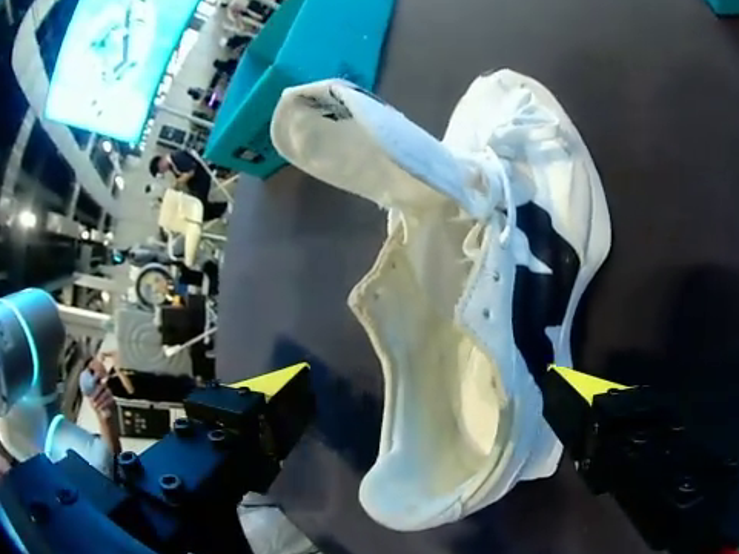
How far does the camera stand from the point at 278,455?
0.280 feet

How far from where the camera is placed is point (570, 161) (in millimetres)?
142

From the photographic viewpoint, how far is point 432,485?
0.13 m

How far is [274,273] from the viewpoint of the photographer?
20.63 inches

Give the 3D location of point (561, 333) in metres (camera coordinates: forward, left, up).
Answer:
(0.149, -0.101, -0.032)

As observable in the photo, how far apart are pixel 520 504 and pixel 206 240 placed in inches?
131.38

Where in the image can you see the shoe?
[455,321]

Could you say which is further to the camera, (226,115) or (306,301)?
(226,115)

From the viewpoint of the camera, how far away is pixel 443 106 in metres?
0.28

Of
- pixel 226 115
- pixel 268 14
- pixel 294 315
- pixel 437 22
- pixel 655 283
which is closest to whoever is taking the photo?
pixel 655 283

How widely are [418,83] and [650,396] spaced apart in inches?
14.18

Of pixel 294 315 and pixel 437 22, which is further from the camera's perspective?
pixel 294 315

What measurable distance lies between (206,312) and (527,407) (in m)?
2.74

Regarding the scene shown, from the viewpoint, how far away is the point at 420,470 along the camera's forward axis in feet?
0.46

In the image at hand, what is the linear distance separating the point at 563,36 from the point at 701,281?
230 mm

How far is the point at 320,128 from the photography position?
0.364ft

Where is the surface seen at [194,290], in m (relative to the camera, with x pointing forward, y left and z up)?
(3.014, 1.832, -0.171)

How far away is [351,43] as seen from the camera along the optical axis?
34.7 cm
